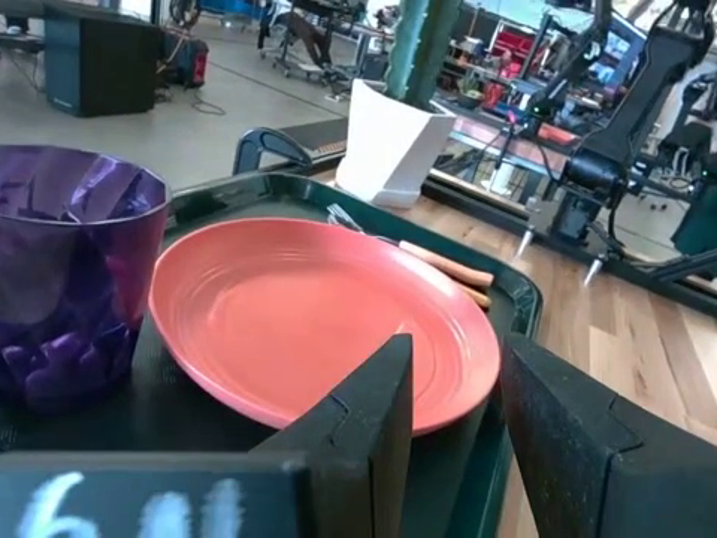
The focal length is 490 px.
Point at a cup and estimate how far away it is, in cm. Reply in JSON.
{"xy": [32, 274], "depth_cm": 19.7}
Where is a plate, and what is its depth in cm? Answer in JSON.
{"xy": [284, 293], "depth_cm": 39.2}
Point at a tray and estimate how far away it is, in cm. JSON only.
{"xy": [162, 416], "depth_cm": 26.4}
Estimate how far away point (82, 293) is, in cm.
21.3
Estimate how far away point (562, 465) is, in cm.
7.3
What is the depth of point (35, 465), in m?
0.04
